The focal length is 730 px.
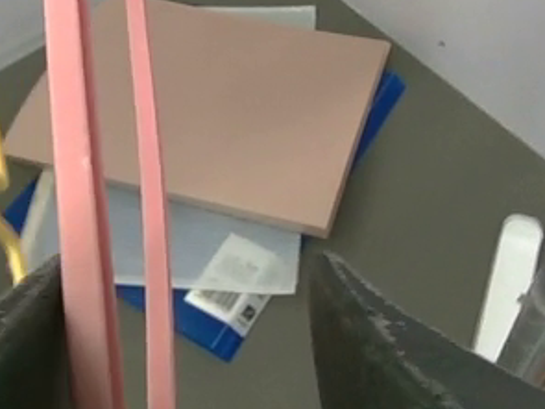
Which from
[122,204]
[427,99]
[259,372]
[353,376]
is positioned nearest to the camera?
[353,376]

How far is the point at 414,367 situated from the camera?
9.1 cm

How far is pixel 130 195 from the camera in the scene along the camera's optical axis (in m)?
0.634

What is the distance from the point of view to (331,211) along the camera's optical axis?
584 millimetres

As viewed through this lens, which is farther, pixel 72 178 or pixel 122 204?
pixel 122 204

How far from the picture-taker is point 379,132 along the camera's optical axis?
672 mm

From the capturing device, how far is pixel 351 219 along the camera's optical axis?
625 millimetres

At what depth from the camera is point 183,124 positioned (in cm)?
64.6

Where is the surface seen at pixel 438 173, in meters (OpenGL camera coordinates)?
(0.144, 0.028, -0.647)

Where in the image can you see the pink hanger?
(71,184)

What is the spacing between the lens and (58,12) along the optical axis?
13.2 cm

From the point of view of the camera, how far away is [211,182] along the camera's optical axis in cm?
60.8

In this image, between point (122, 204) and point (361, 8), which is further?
point (361, 8)

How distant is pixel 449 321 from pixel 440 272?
4.1 centimetres

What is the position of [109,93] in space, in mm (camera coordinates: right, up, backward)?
(-154, 105, -672)

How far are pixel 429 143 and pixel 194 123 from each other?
21.2 cm

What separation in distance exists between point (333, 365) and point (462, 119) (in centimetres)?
57.9

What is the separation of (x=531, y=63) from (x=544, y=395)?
1.844 ft
